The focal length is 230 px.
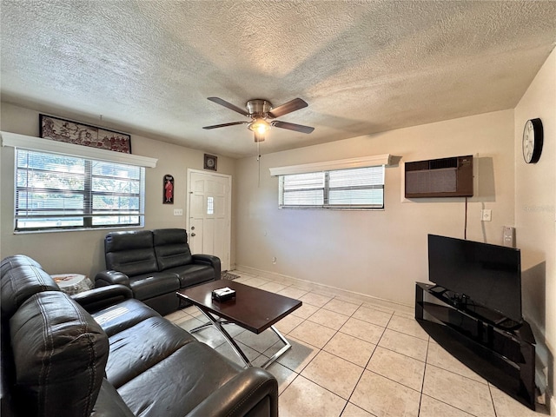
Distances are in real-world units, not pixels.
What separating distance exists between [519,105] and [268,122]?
2.51 metres

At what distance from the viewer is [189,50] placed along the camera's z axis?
1605 millimetres

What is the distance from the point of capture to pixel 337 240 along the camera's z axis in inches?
143

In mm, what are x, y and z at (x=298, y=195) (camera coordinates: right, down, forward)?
(371, -245, 4160)

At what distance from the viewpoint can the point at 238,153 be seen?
14.9 feet

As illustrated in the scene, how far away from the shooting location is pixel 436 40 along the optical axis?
1489mm

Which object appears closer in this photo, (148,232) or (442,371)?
(442,371)

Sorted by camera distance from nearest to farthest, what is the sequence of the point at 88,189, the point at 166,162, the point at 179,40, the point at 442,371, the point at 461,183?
the point at 179,40
the point at 442,371
the point at 461,183
the point at 88,189
the point at 166,162

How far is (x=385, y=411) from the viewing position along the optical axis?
5.16 feet

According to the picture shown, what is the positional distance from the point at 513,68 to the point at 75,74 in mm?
3499

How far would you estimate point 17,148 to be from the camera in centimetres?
257

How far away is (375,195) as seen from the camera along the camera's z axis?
3346mm

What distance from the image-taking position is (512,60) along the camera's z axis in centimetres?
167

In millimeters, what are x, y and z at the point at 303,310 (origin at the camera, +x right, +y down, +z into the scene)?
(346, 1376, 3088)

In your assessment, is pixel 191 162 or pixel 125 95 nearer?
pixel 125 95

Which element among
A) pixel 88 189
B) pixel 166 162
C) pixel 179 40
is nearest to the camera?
pixel 179 40

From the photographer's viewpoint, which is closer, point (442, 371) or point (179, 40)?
point (179, 40)

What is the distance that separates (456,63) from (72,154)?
4120mm

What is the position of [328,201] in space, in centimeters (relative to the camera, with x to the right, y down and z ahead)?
(84, -12, 379)

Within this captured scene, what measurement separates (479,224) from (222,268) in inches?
168

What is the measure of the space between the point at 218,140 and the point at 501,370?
4099 millimetres

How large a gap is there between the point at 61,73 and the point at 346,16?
2.26 meters

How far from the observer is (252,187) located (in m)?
4.79
